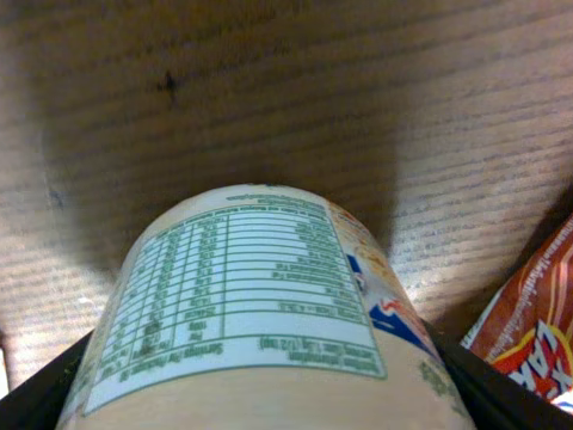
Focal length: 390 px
* **the point at [161, 209] observed depth:** 8.9 cm
* **the point at [0, 362] camera range:** 10.4 cm
* **depth to the point at [152, 43]:** 7.0 cm
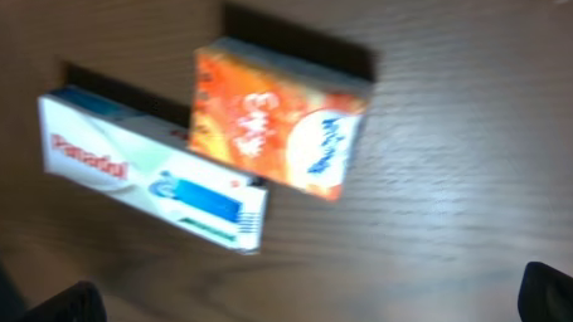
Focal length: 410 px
* **the point at [370, 20] observed depth:** 16.4 cm
* **the point at [275, 108] camera range:** 16.4 cm
* **depth to the point at [333, 78]:** 16.9 cm
